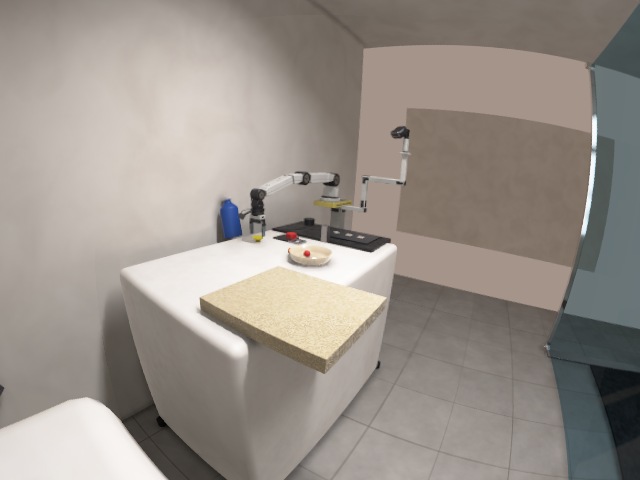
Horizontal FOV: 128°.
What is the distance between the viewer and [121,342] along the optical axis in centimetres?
106.0

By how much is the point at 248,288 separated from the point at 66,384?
3.416ft

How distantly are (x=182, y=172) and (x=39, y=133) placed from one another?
704mm

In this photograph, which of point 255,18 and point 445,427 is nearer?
point 445,427

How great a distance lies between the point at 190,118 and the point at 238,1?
0.776 metres

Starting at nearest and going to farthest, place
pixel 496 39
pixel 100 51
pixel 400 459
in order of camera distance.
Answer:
pixel 100 51, pixel 400 459, pixel 496 39

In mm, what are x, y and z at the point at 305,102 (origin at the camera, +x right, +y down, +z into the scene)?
(-104, -990, 1903)

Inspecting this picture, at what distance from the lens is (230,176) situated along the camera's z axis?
1.493m

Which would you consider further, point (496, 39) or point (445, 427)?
point (496, 39)

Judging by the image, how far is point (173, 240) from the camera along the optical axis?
125.9cm

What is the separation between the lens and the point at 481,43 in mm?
1891

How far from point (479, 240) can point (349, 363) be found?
485.0cm

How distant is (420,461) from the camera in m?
1.024

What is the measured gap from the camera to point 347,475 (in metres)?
0.972

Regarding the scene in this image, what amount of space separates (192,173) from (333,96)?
1.462 m

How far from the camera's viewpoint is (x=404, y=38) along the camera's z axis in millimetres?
2171

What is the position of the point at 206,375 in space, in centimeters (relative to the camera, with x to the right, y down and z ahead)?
(-30.1, 35.9, 66.2)

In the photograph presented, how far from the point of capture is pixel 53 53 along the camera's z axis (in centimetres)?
55.4

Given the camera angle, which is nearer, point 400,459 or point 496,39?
point 400,459

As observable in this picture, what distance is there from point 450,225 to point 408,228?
2.933 feet

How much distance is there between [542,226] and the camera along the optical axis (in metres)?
4.272

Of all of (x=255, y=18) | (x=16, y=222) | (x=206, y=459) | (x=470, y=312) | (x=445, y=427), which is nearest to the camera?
(x=16, y=222)

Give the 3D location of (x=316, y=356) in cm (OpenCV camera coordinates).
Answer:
(-0.7, 22.7, 52.8)
